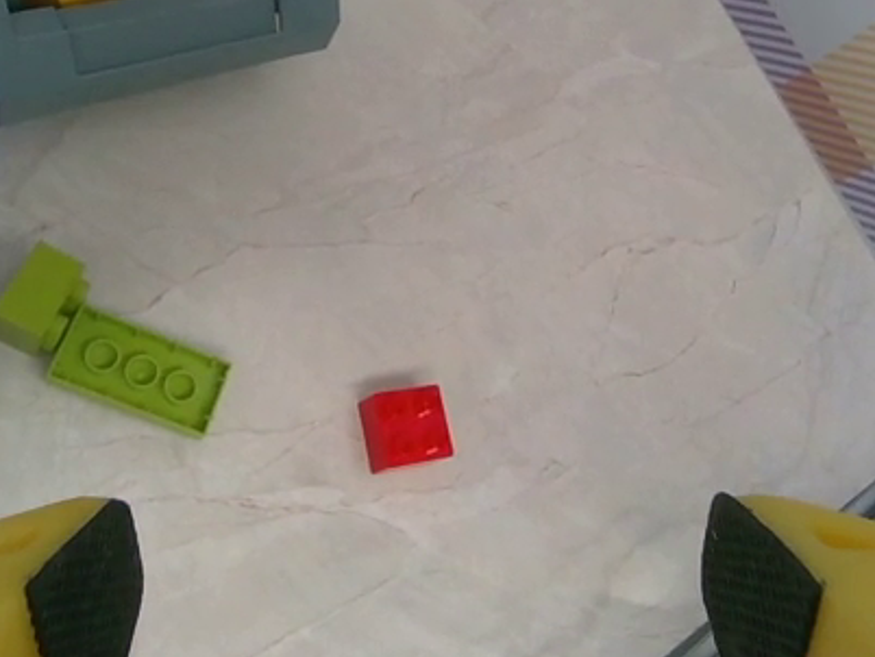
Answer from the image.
To be horizontally centred in the photo, the grey bin at (x=144, y=33) would need to move right.
The red brick at (x=405, y=427) is the target; the vertical direction the grey bin at (x=144, y=33) needs to travel in the image is down.
In this photo, the way the grey bin at (x=144, y=33) must go, left or right, to reach the red brick at (x=405, y=427) is right.
